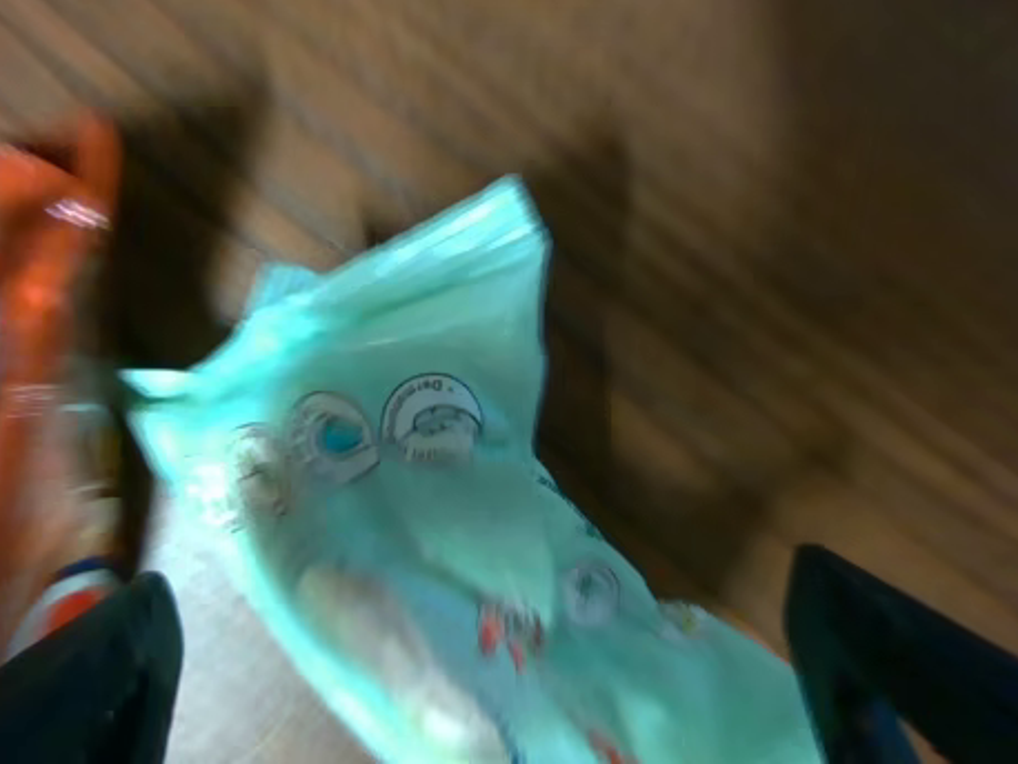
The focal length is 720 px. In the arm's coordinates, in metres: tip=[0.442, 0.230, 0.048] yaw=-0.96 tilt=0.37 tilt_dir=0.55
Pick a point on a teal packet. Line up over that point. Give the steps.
Teal packet: pixel (423, 518)
Going straight down, the gripper lands at: (459, 583)
Offset right in the picture ≈ -0.006 m
Offset up in the picture ≈ 0.009 m
Picture right, in the arm's axes = (cos(yaw), sin(yaw)) = (cos(-0.96), sin(-0.96)) = (0.574, -0.819)
Picture up, in the arm's axes = (-sin(yaw), cos(yaw)) = (0.819, 0.574)
Move = offset right * picture right + offset up * picture up = -0.006 * (0.574, -0.819) + 0.009 * (0.819, 0.574) = (0.004, 0.010) m
Goal = tip + move = (0.442, 0.230) + (0.004, 0.010) = (0.446, 0.240) m
Distance to move = sqrt(0.004^2 + 0.010^2) = 0.011 m
Lined up to begin with (within 0.02 m)? 0.011 < 0.02, so yes
